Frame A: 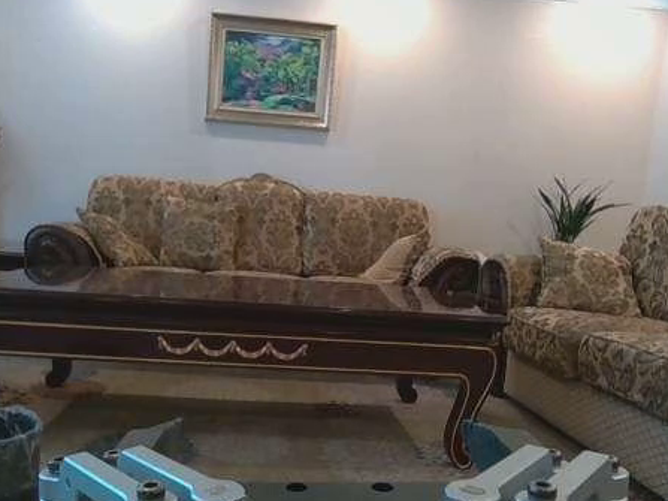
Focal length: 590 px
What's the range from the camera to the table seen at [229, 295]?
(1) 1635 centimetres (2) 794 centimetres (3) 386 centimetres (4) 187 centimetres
(4) 187 centimetres
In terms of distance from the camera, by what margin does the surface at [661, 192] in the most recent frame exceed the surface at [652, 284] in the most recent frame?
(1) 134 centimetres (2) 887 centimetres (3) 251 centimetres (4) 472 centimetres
(1) 134 centimetres
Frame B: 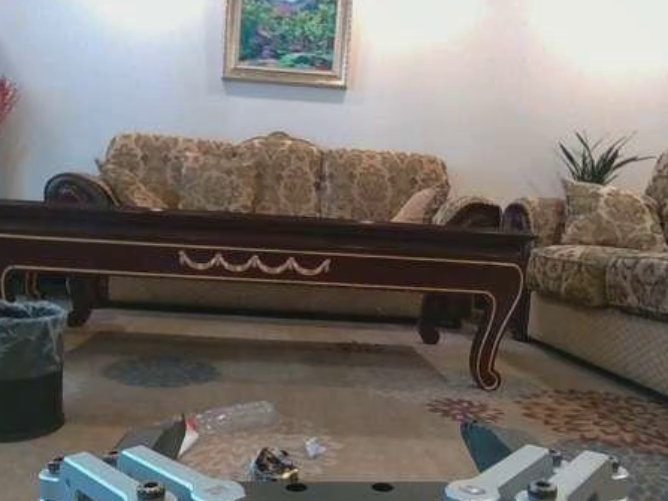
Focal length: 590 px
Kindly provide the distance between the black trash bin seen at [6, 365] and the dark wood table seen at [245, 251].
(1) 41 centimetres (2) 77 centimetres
(2) 77 centimetres
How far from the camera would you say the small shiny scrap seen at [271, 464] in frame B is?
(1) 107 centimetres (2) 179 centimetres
(1) 107 centimetres
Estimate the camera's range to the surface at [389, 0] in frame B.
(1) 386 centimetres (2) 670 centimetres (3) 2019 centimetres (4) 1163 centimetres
(1) 386 centimetres
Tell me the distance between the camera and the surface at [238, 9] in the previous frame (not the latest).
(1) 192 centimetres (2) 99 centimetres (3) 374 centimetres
(3) 374 centimetres
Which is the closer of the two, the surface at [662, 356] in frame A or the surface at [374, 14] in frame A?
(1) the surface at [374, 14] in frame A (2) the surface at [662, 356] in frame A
(2) the surface at [662, 356] in frame A
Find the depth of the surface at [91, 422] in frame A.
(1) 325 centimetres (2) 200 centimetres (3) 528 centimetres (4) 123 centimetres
(2) 200 centimetres
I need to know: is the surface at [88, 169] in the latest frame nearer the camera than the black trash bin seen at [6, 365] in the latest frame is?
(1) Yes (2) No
(2) No
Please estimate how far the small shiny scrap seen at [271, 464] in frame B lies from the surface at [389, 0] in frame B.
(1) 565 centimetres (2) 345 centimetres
(2) 345 centimetres
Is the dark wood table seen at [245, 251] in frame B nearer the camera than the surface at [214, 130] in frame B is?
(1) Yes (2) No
(1) Yes
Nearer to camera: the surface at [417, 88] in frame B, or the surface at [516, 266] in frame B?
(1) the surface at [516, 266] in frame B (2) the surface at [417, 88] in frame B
(1) the surface at [516, 266] in frame B
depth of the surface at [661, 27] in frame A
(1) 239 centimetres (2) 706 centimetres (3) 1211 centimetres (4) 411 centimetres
(4) 411 centimetres
